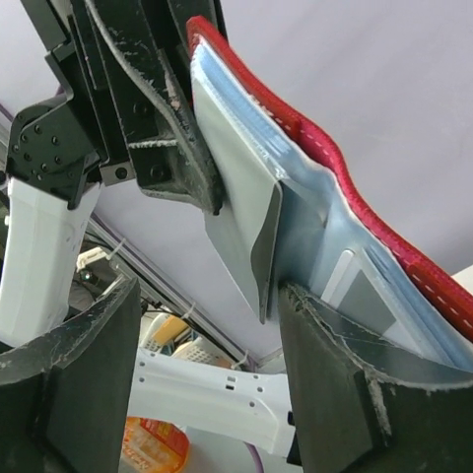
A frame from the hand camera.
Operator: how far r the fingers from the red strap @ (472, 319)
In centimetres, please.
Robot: From the fingertips, the distance to the red strap @ (472, 319) comes to 8.2 cm.
